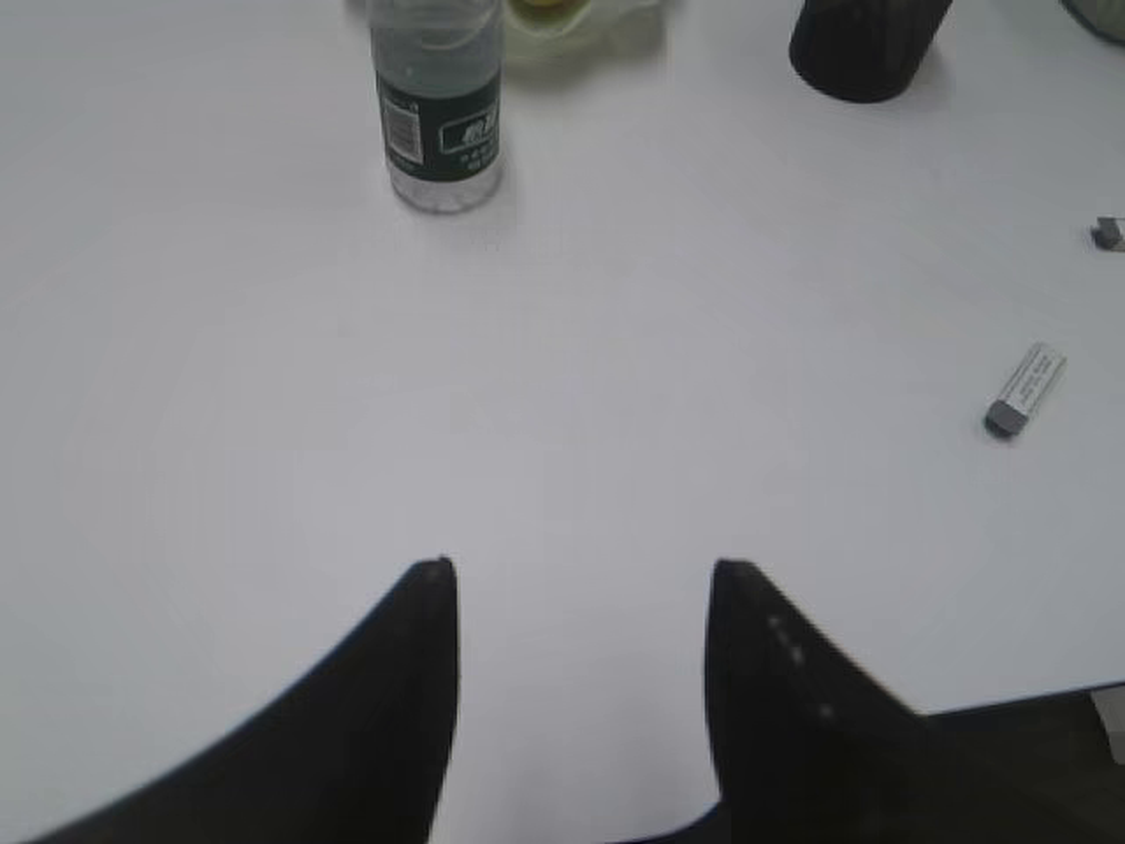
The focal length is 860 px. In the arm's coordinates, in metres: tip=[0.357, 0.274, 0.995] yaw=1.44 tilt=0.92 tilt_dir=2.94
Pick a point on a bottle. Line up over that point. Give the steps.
Bottle: pixel (435, 48)
Going straight down, the gripper lands at: (516, 807)
Gap right in the image ≈ -0.047 m
Gap up in the image ≈ 0.276 m
Image right, in the arm's axes = (cos(yaw), sin(yaw)) = (cos(1.44), sin(1.44)) = (0.130, 0.991)
Image up, in the arm's axes = (-sin(yaw), cos(yaw)) = (-0.991, 0.130)
Move = gap right · image right + gap up · image up = -0.047 · (0.130, 0.991) + 0.276 · (-0.991, 0.130) = (-0.280, -0.011) m
Goal = tip + move = (0.357, 0.274) + (-0.280, -0.011) = (0.077, 0.263) m
Length of the move = √((-0.280)² + (-0.011)²) = 0.280 m
Lined up before the move (within 0.02 m)? 0.280 ≥ 0.02, so no
